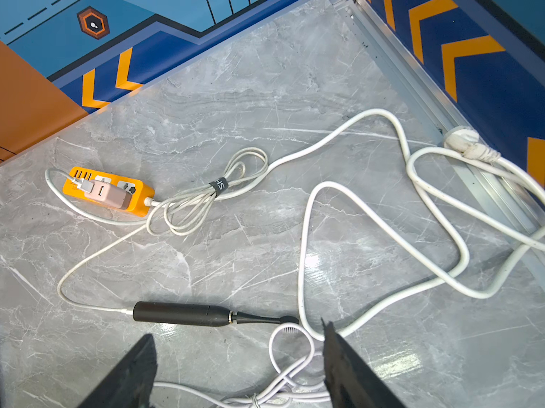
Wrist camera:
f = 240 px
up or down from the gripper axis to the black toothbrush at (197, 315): down
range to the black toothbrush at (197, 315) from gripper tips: 23.5 centimeters
